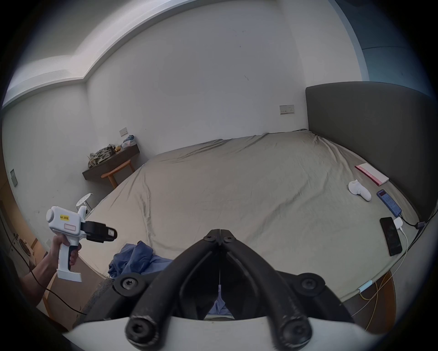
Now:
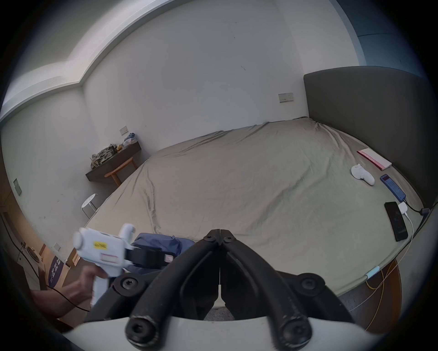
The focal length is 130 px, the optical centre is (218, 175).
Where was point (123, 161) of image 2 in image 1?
[121, 163]
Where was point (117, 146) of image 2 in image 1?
[115, 147]
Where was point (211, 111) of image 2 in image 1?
[212, 119]
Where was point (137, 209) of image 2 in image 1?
[133, 214]
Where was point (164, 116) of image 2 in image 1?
[165, 121]
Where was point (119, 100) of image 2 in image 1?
[121, 101]
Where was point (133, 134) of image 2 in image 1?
[132, 136]
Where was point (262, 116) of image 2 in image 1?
[262, 127]
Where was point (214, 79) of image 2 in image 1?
[216, 87]
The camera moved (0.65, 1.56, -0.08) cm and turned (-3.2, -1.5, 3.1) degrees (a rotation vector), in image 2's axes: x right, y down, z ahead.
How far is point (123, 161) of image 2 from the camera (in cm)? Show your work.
Match in image 1: (121, 163)
Lens distortion: too large to triangulate
Estimated depth ≈ 135.6 cm
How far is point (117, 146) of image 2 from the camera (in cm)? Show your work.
Match in image 1: (115, 147)
Lens distortion: too large to triangulate
Estimated depth ≈ 168.4 cm
